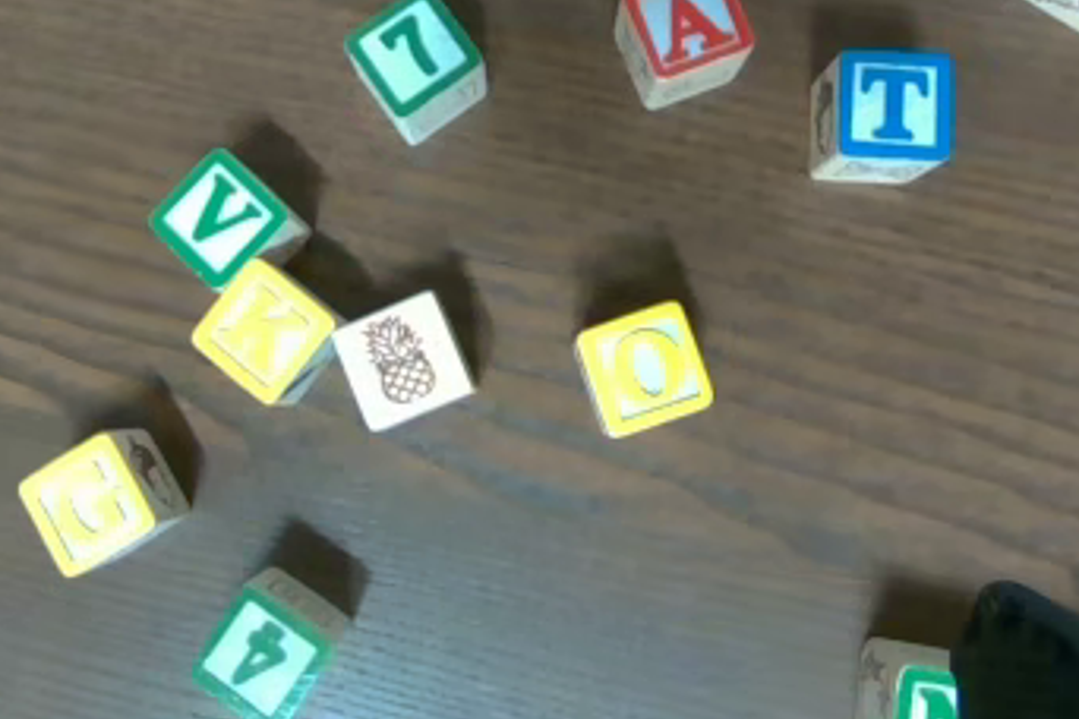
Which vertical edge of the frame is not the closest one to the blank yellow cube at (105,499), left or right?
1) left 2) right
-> 2)
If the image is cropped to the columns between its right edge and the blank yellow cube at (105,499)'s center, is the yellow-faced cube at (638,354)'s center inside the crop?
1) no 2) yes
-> 2)
